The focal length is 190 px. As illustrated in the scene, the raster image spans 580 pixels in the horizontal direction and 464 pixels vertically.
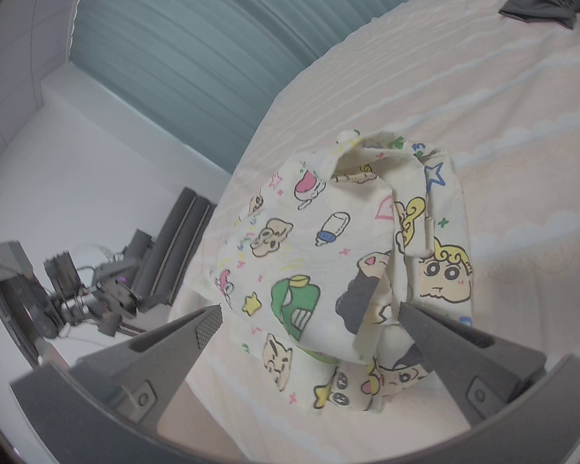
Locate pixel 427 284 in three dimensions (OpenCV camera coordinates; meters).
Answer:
(0.077, 0.031, 0.089)

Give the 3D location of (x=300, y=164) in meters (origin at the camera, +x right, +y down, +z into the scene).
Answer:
(0.011, -0.073, 0.195)

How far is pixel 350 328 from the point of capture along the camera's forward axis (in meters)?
0.083

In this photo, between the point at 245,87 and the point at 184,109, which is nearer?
the point at 245,87

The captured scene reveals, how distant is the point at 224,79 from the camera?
1.231 meters

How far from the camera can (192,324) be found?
0.237 feet

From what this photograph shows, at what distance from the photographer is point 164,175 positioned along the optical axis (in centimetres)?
174.5

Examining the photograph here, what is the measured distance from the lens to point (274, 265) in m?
0.158

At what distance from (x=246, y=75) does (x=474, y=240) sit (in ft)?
5.696

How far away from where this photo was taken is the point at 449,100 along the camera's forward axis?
0.416ft

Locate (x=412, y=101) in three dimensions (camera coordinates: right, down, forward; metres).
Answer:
(0.150, -0.159, 0.169)

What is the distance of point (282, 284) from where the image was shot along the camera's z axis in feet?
0.442

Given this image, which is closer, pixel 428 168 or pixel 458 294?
pixel 458 294

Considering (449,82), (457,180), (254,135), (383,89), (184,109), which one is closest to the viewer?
(457,180)

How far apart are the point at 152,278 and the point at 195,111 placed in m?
1.630

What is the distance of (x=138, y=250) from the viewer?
147.8cm

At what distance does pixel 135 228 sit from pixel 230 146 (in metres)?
1.311

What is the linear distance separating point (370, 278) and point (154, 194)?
231.0 cm

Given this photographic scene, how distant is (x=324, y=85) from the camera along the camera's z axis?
0.448 m

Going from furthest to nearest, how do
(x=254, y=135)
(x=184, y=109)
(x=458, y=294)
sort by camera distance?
(x=184, y=109), (x=254, y=135), (x=458, y=294)

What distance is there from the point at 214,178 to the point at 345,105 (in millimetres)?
2130

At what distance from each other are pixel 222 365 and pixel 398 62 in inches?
21.86

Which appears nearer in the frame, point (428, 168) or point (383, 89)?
point (428, 168)
